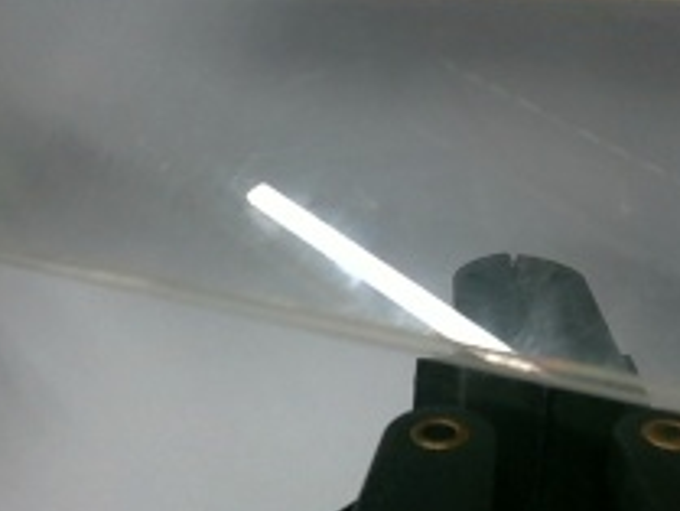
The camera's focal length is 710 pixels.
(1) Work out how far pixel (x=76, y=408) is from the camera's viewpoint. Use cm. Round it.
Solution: Pixel (x=76, y=408) sits about 21 cm away.
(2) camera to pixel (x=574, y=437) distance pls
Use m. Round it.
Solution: Roughly 0.07 m.
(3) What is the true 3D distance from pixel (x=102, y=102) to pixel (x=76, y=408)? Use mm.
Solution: Around 111 mm.
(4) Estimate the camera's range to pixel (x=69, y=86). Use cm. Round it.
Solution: The depth is 28 cm.
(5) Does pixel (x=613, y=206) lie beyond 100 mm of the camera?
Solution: yes
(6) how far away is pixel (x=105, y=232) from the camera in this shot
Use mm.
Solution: Approximately 233 mm.
